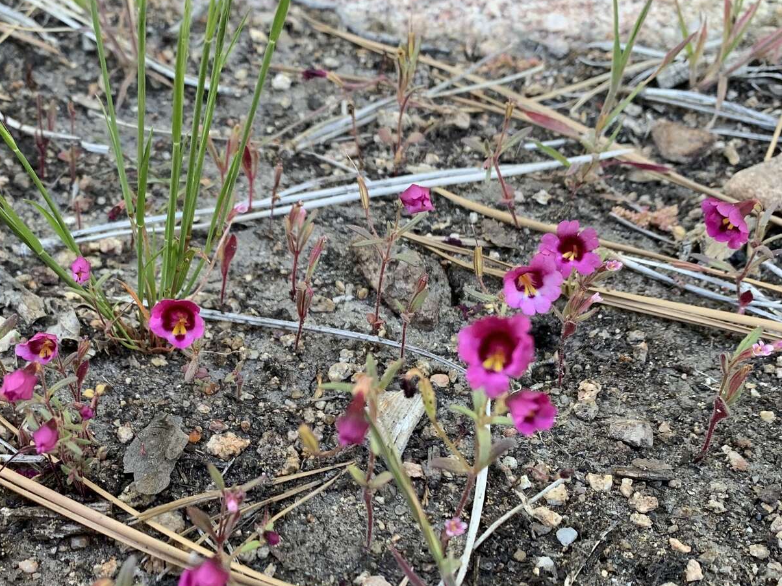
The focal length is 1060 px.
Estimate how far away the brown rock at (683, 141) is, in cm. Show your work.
Edge pixels: (651, 131), (712, 146)
Physical size ≈ 2.1 cm
Size in the image = sqrt((712 - 651)^2 + (146 - 131)^2) = 63 px
Depth = focal length * physical size / size in the image = 1060 * 2.1 / 63 = 35.3 cm
